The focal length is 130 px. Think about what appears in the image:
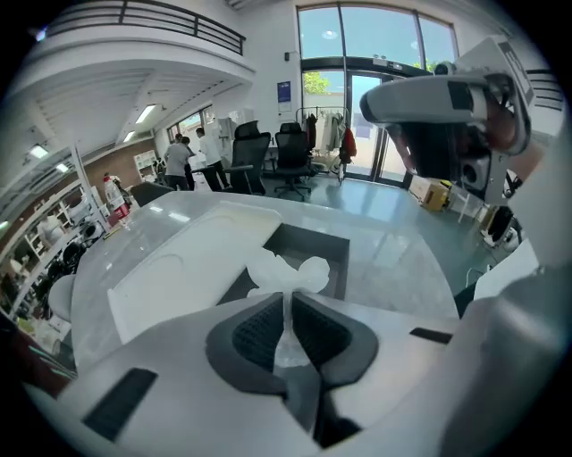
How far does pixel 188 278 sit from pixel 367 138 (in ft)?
11.263

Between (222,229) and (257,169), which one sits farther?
(257,169)

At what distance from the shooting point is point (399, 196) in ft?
7.278

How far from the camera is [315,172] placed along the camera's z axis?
272.8cm

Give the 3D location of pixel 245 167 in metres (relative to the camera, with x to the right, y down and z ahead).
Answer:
(-0.292, -0.438, 0.905)

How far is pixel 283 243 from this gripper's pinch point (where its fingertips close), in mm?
137

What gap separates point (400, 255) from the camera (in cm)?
22.3

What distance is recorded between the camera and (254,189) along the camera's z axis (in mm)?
1263

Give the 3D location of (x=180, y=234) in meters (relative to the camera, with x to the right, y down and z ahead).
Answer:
(-0.168, 0.011, 0.184)

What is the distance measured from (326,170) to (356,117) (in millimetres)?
1311

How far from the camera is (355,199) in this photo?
2.128m

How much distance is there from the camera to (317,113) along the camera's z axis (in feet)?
7.210

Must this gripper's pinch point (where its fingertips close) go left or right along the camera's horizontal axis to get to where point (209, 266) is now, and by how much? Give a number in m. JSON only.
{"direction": "left", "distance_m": 0.096}

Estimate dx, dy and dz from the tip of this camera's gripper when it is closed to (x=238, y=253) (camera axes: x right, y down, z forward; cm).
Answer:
(-6.5, -2.2, 4.6)

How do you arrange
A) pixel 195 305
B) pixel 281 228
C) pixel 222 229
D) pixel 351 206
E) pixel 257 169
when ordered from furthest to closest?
pixel 351 206, pixel 257 169, pixel 281 228, pixel 222 229, pixel 195 305

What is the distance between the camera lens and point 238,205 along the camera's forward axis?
0.239 meters

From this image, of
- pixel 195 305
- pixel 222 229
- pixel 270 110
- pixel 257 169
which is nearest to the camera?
pixel 195 305

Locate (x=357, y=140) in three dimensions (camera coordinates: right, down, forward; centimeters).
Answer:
(152.3, -187.0, 239.3)

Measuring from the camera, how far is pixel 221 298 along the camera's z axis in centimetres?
11.3

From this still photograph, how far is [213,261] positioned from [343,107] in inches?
125.40

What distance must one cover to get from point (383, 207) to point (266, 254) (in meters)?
2.446

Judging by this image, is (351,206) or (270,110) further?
(270,110)

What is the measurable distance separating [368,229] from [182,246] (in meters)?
0.369

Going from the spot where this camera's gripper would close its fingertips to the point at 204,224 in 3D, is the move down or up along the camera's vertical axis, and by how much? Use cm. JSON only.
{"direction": "up", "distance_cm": 5.9}

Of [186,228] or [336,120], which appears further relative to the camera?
[336,120]

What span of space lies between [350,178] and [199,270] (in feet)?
11.177

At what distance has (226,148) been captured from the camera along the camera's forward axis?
286.9 centimetres
